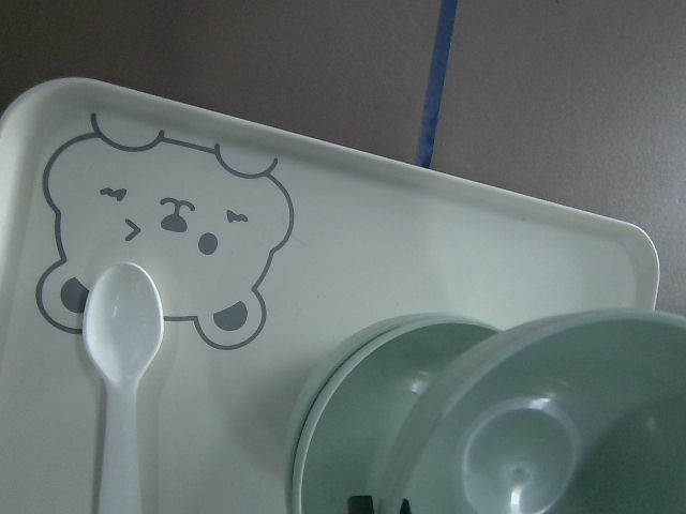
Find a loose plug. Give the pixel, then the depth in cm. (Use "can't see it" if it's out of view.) can't see it
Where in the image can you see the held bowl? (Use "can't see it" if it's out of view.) 557,428
